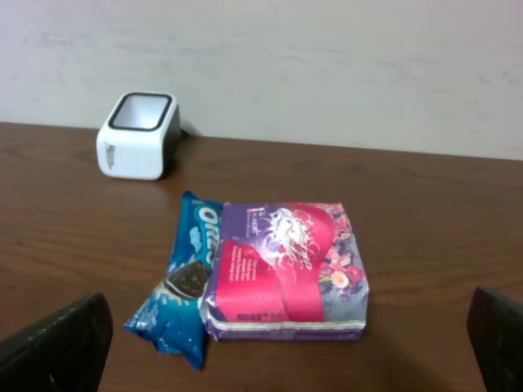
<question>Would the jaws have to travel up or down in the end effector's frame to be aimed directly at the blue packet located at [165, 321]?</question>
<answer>Down</answer>
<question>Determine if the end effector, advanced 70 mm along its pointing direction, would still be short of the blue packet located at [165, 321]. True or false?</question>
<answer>true</answer>
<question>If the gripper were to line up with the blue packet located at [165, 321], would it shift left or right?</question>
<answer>Left!</answer>
